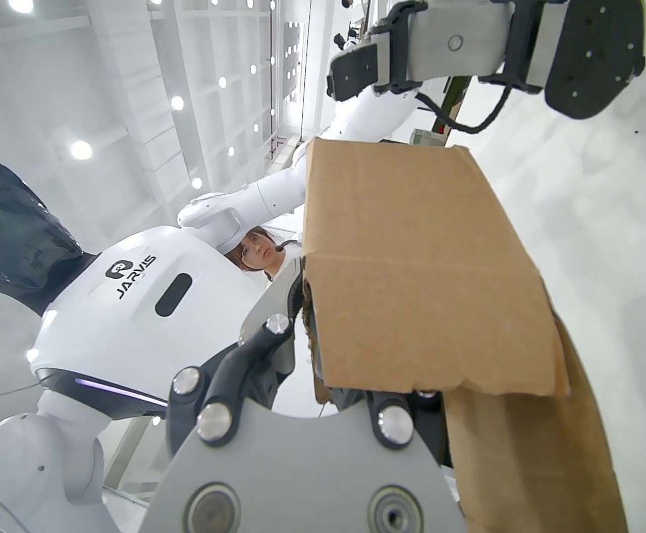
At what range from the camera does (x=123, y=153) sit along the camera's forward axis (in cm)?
362.8

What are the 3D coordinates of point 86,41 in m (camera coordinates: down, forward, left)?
(-2.826, 2.735, 3.068)

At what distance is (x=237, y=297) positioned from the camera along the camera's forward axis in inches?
15.08

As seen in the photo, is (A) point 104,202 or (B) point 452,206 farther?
(A) point 104,202

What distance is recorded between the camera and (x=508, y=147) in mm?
326

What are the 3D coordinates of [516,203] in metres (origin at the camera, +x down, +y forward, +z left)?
(-0.068, 0.301, -0.261)

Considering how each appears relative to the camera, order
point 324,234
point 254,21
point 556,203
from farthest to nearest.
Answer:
point 254,21 → point 556,203 → point 324,234

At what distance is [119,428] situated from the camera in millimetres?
3309

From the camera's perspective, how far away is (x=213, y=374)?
7.2 centimetres

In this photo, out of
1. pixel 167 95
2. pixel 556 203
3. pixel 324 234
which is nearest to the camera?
pixel 324 234

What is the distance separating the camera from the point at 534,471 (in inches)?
1.99

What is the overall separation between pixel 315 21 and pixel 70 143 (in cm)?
515.8

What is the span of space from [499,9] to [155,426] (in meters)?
5.303

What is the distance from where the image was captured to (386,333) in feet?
0.204

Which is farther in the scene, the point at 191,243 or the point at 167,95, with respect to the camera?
the point at 167,95

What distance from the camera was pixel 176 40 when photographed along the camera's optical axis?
3.443m

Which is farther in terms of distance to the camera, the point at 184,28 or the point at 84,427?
the point at 184,28

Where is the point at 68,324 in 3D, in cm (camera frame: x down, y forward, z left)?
(8.6, 27.5, 31.0)

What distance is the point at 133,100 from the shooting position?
333.8cm

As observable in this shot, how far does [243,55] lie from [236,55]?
0.227 meters

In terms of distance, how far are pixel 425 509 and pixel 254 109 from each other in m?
6.768

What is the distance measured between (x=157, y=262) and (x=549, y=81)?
1.385 feet

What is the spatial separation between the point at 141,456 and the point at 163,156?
486.3 cm
